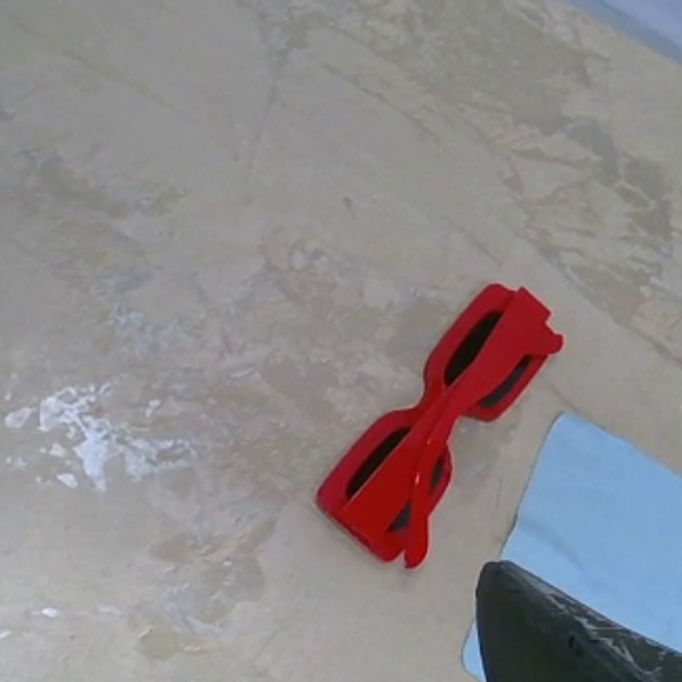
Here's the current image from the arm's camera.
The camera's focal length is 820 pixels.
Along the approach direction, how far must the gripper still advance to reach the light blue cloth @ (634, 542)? 14.1 cm
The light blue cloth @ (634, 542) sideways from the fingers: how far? right by 18.1 cm
